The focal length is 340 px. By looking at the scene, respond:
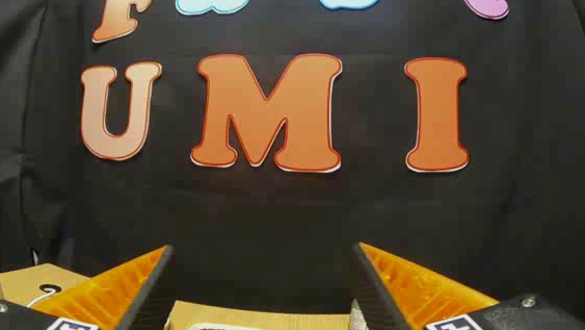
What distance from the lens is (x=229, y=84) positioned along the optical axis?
2.869 feet

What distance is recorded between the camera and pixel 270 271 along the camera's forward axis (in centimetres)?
82.8

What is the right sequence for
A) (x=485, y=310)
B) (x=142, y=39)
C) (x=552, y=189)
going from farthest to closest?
(x=142, y=39) > (x=552, y=189) > (x=485, y=310)

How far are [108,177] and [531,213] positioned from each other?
4.053 ft

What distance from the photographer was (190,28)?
36.43 inches

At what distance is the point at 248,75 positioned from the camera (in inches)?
34.16

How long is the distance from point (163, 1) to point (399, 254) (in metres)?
1.128

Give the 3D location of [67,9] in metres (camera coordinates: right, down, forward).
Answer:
(-0.945, -0.702, 1.053)

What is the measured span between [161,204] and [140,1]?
2.618 feet

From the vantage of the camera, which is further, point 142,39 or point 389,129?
point 142,39

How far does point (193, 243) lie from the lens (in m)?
0.868

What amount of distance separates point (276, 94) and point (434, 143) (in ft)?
1.399

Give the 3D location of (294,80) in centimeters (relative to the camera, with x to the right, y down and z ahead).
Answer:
(0.7, -24.5, 84.8)

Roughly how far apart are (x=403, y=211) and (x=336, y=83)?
404 mm

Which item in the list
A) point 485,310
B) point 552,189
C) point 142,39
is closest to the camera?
point 485,310

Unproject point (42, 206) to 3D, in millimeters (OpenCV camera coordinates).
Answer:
(-914, 224, 1019)

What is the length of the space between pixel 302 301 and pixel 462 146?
0.596 metres

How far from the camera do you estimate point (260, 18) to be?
890 mm

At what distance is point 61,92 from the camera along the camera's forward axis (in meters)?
1.020

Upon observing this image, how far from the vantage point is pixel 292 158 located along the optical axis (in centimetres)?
83.6

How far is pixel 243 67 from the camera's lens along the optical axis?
2.860 ft

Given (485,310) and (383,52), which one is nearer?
(485,310)
